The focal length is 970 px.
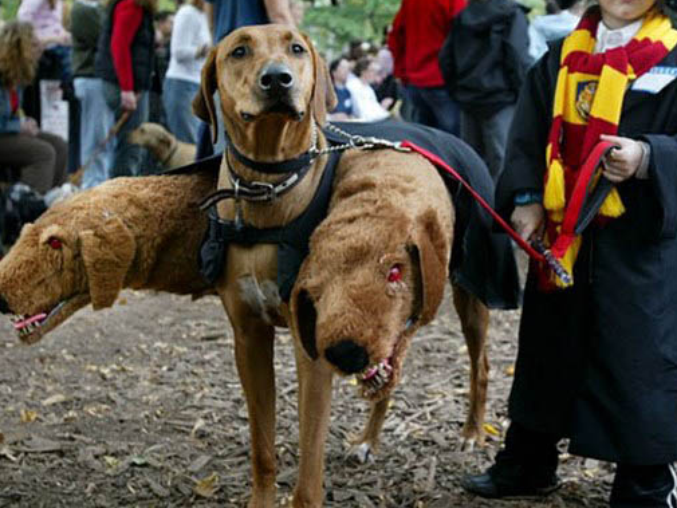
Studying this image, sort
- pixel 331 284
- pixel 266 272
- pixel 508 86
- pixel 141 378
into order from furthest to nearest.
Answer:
pixel 508 86 → pixel 141 378 → pixel 266 272 → pixel 331 284

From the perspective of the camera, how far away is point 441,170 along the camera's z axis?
3.10m

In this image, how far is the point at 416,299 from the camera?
2555mm

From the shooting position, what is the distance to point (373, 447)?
167 inches

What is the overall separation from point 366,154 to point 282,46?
1.38ft

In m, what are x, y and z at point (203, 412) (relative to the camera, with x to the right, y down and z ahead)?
(-0.67, 0.79, 4.84)

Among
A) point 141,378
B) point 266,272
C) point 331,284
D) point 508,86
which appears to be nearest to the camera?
point 331,284

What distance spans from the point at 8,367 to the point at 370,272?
365cm

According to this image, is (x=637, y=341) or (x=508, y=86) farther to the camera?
(x=508, y=86)

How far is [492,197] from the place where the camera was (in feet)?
12.8

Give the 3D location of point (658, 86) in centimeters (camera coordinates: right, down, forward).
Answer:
(105, -55, 313)

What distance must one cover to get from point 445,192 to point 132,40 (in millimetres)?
6034

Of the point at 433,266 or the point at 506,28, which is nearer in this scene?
the point at 433,266

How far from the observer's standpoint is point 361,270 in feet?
8.16

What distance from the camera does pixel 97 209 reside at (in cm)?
303

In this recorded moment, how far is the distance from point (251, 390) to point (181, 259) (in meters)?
0.51

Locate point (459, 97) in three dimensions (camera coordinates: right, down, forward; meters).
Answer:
(1.00, -1.31, 8.02)

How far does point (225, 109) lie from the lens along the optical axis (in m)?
2.94

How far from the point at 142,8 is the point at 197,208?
5.53 metres

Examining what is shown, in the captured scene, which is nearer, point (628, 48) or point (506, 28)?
point (628, 48)

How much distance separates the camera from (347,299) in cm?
245

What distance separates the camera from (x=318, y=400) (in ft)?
9.84

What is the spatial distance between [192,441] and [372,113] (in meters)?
7.62
